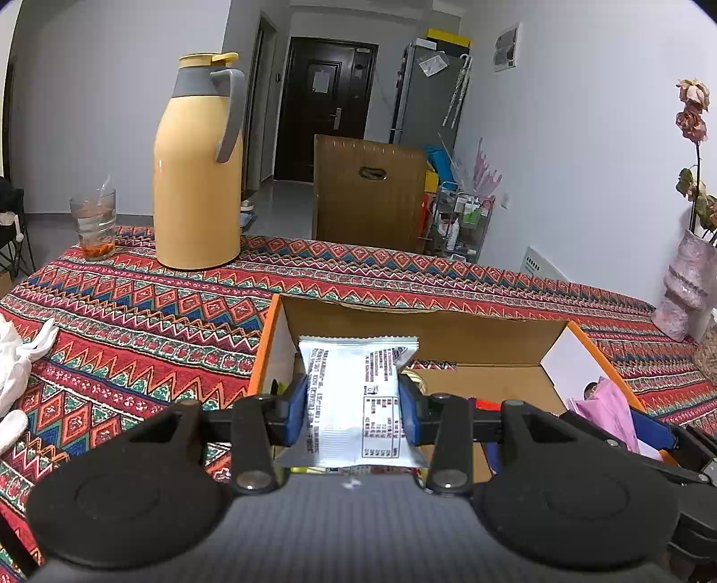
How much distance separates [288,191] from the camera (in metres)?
3.919

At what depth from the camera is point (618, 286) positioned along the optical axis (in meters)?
0.847

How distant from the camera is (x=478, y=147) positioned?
2130 millimetres

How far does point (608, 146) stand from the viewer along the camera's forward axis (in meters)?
0.864

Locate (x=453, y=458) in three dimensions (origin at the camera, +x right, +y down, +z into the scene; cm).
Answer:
(2.3, 3.6, 6.8)

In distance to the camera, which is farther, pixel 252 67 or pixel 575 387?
pixel 252 67

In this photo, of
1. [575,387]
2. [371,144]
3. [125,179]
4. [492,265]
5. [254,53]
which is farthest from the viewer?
[254,53]

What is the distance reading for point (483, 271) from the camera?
1.888 ft

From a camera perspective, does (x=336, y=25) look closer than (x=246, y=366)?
No

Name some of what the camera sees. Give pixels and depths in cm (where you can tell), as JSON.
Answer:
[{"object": "yellow thermos jug", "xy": [197, 180], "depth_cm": 38.5}, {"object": "glass", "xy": [94, 222]}, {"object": "silver snack packet", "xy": [354, 399], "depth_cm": 12.8}, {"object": "red patterned tablecloth", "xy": [135, 323], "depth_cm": 32.0}, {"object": "open cardboard box", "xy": [448, 321], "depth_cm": 31.3}]

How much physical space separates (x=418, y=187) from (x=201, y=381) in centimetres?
99.1

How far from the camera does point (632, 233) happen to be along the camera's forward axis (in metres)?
0.783

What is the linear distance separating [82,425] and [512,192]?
1.938 metres

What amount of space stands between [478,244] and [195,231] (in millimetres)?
1894

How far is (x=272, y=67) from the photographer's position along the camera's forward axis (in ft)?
10.514

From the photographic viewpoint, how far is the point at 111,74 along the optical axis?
1.758 m

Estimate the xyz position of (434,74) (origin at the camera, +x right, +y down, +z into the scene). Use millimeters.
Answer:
(690, -1921, 2329)

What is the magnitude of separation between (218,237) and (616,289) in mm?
1133
